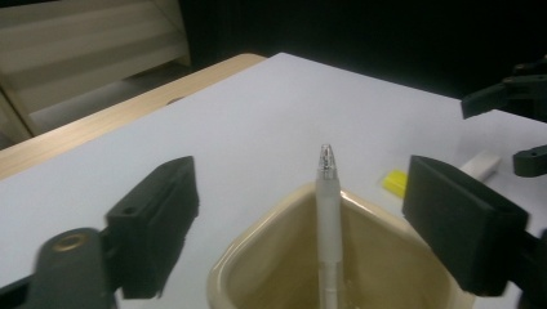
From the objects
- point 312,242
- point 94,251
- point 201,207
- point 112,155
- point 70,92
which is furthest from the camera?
point 70,92

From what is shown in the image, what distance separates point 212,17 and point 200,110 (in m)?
1.112

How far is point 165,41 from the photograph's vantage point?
1.607m

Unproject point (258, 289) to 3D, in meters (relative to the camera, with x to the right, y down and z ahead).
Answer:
(-0.008, 0.067, 0.140)

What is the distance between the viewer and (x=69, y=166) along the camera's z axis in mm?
308

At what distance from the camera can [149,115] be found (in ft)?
1.292

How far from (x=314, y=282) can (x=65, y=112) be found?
175.1 centimetres

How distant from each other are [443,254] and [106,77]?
167.4 centimetres

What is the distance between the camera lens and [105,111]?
1.440ft

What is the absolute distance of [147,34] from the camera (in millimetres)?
1501

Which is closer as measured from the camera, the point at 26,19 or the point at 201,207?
the point at 201,207

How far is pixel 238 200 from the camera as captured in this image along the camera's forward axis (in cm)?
27.6

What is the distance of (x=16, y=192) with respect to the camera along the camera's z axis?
27.8cm

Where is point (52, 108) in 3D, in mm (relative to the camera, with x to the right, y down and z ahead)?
(-1168, -243, 1463)

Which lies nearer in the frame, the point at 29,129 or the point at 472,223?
the point at 472,223

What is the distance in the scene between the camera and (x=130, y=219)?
0.065m

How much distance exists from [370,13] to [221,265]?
0.685m
